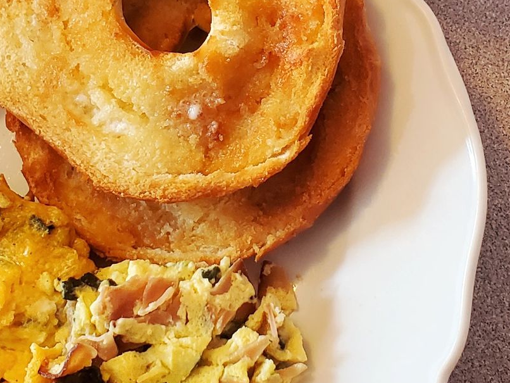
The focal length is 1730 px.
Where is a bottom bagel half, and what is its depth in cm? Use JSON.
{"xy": [234, 208], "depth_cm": 46.7}
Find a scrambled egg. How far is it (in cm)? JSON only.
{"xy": [6, 369], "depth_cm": 44.9}
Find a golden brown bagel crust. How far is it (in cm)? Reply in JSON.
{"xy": [91, 42], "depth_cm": 46.8}
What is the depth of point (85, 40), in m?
0.468
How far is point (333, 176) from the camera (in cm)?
46.5
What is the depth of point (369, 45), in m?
0.477
